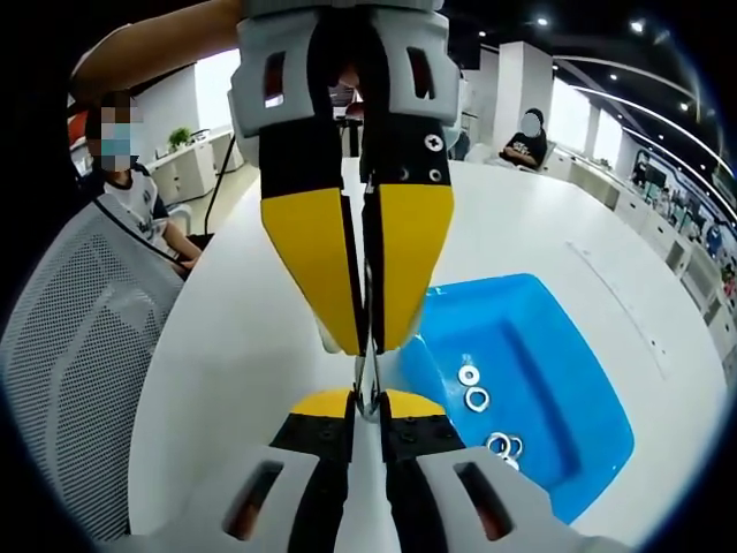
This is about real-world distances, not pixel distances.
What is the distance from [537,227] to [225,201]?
283.8 centimetres

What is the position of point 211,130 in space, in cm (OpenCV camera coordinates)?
(-277.1, -262.3, 296.4)

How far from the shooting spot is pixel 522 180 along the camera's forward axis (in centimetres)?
57.0

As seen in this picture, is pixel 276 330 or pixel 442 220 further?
pixel 276 330

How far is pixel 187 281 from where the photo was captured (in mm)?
233

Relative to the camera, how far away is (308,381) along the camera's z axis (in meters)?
0.158

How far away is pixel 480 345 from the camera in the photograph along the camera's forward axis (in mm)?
177

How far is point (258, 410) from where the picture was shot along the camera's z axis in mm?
137

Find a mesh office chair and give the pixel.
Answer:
[82, 345]

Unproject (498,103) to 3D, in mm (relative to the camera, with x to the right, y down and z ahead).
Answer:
(2127, -2969, 2832)

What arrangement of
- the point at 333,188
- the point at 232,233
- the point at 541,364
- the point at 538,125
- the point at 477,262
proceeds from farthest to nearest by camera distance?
the point at 538,125 → the point at 232,233 → the point at 477,262 → the point at 541,364 → the point at 333,188

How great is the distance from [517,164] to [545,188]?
1.495 meters

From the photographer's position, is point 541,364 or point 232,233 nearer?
point 541,364

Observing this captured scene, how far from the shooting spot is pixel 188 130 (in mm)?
2224

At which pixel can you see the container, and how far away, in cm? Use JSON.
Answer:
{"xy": [541, 379], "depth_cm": 14.6}

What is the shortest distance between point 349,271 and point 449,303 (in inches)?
4.55

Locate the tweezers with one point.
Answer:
(366,372)

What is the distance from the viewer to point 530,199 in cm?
44.4

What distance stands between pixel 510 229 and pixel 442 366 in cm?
27.3

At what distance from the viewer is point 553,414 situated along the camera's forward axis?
0.405ft
